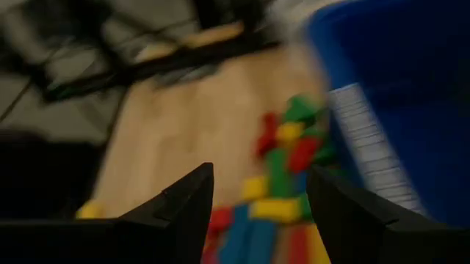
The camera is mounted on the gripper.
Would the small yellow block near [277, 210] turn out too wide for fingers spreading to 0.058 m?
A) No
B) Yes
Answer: A) No
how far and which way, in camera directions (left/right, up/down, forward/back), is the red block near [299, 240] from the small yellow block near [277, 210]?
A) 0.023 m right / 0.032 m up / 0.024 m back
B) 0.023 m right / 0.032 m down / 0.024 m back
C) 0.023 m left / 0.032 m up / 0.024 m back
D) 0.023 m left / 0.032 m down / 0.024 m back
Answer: B) 0.023 m right / 0.032 m down / 0.024 m back
